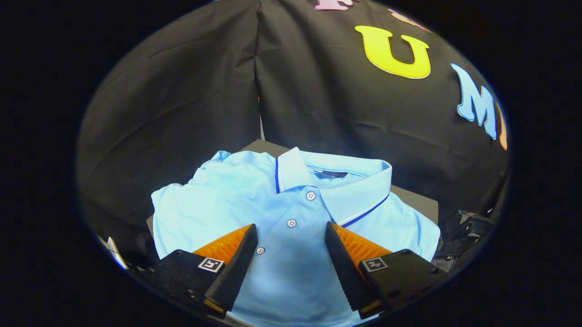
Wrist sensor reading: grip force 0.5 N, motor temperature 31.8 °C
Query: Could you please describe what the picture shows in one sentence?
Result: The picture shows a wide-angle view of two black and orange gripper fingers over a light blue collared shirt, with colourful letters on a black fabric backdrop behind it.
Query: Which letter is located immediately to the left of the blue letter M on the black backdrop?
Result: The yellow letter U is to the left of the blue letter M.
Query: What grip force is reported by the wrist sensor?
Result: 0.5 N
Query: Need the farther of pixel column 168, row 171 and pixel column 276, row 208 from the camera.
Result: pixel column 168, row 171
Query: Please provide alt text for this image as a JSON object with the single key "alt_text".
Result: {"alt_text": "Fisheye view of a light blue polo shirt lying before a black fabric backdrop, with two gripper fingers in the foreground."}
